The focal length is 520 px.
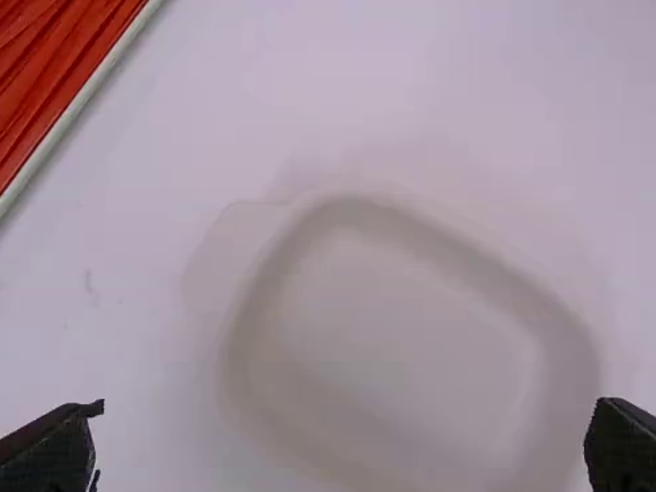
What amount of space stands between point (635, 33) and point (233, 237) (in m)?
0.32

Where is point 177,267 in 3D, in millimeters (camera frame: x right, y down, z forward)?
(-79, 12, 277)

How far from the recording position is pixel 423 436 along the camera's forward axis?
11.00 inches

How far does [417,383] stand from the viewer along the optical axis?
0.933 feet

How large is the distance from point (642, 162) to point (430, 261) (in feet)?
0.54

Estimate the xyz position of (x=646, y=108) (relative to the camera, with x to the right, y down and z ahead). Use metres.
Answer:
(0.214, -0.093, 0.342)

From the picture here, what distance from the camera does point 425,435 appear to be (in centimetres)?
28.0

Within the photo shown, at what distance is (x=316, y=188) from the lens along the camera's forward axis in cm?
29.7

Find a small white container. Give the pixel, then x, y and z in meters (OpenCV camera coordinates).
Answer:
(406,369), at (0.043, 0.067, 0.285)

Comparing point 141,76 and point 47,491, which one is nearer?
point 47,491

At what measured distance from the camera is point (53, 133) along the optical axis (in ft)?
0.89

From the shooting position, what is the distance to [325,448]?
10.68 inches

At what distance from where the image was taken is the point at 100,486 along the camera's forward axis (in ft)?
0.83

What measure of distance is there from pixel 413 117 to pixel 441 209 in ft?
0.19

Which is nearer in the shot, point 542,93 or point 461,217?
point 461,217

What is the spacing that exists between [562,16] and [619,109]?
2.92 inches

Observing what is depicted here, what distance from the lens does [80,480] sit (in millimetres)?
93

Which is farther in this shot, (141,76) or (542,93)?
(542,93)
